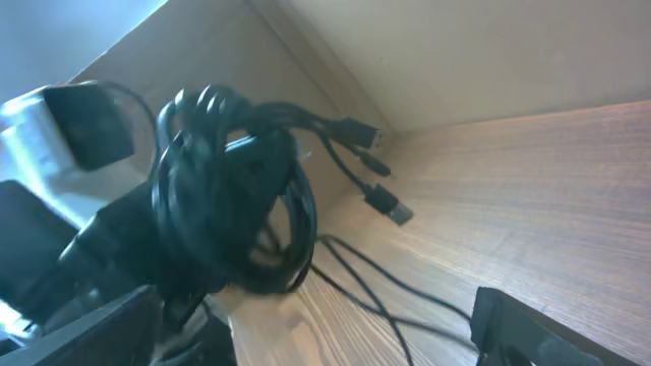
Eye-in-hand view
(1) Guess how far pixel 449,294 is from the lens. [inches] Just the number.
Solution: 19.0
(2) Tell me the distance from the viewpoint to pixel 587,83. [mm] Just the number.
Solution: 553
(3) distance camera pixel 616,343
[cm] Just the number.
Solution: 31.0
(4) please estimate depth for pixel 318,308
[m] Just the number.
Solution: 0.682
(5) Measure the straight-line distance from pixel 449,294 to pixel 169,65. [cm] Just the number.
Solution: 89.4
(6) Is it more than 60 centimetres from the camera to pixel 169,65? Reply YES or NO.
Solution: YES
